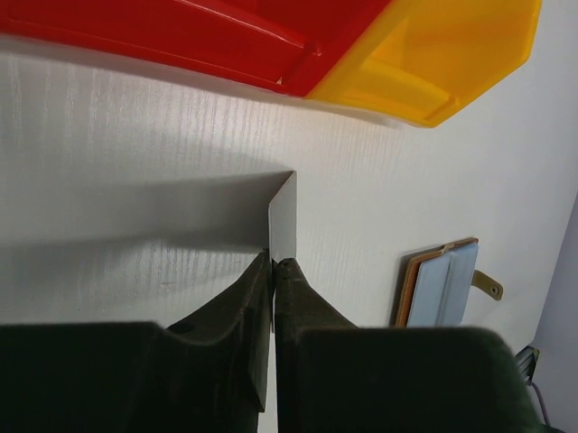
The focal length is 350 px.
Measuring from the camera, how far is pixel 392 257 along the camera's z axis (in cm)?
29.9

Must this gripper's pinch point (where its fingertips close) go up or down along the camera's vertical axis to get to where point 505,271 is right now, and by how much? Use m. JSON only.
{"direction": "down", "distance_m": 0.057}

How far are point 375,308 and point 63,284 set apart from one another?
232 mm

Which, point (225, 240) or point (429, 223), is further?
point (429, 223)

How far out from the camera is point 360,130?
0.235 m

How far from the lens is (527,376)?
0.101 feet

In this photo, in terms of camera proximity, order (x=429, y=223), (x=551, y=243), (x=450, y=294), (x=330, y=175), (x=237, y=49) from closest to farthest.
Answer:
1. (x=237, y=49)
2. (x=330, y=175)
3. (x=429, y=223)
4. (x=450, y=294)
5. (x=551, y=243)

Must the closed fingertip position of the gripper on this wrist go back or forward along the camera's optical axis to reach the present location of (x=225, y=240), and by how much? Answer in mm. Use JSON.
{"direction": "forward", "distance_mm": 37}

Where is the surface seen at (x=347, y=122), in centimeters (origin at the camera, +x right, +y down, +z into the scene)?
(3.6, -6.3, 22.5)

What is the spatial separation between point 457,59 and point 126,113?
0.621ft

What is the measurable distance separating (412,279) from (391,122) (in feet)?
0.456

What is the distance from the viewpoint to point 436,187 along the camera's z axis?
0.320 metres

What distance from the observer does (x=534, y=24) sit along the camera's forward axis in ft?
0.618

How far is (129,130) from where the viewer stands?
14.3 centimetres

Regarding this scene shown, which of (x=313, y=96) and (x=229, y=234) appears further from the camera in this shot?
(x=229, y=234)

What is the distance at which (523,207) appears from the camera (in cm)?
50.0

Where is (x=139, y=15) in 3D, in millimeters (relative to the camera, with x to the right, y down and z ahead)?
(-43, -58, 99)

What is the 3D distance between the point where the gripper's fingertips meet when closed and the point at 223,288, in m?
0.056

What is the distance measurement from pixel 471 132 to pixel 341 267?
203 millimetres

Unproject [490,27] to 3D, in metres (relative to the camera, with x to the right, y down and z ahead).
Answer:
(0.113, -0.110, 0.198)

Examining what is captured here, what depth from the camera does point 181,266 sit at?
172 millimetres

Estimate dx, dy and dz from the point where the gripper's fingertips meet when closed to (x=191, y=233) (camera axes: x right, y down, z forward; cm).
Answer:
(-4.2, -1.3, 2.3)

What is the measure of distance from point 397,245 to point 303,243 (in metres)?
0.112

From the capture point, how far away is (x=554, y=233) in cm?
66.2

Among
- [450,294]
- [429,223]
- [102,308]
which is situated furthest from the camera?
[450,294]

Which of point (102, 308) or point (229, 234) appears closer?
point (102, 308)

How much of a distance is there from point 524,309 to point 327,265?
589 millimetres
